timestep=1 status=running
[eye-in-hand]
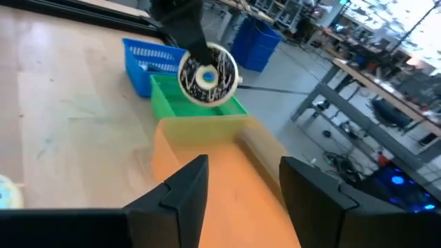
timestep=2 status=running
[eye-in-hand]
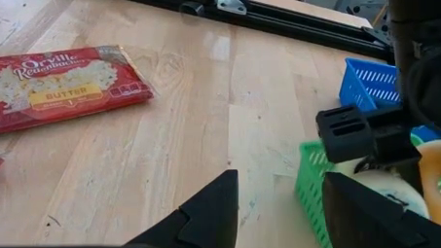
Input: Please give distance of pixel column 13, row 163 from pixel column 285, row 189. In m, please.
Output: About 0.237 metres apart.
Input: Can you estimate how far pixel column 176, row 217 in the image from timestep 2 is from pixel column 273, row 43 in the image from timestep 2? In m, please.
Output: The distance is about 0.480 metres.
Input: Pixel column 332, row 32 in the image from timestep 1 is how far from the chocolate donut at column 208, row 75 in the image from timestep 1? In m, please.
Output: They're about 6.064 metres apart.
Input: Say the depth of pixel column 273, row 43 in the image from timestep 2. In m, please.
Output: 0.515 metres, roughly.
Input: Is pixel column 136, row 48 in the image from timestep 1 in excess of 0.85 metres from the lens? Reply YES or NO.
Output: NO
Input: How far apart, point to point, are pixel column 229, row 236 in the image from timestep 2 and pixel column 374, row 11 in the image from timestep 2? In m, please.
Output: Best guess: 3.613 metres.
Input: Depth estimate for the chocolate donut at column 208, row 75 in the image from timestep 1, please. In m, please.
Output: About 0.320 metres.
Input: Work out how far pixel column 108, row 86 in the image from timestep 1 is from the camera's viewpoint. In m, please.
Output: Close to 0.372 metres.
